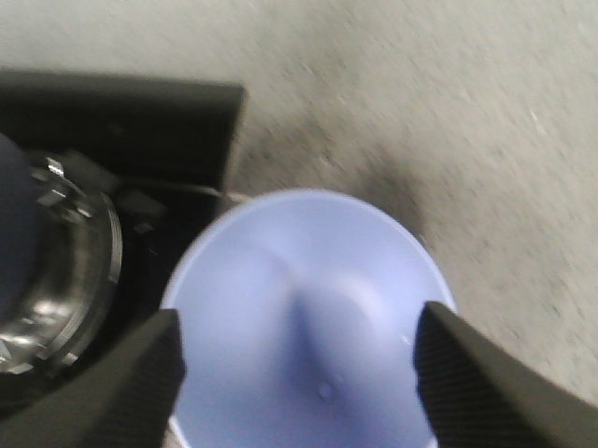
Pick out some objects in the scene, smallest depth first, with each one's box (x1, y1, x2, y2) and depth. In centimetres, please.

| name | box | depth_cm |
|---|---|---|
| metal pot | [0, 138, 122, 374] | 32.8 |
| black stove | [0, 72, 243, 418] | 35.7 |

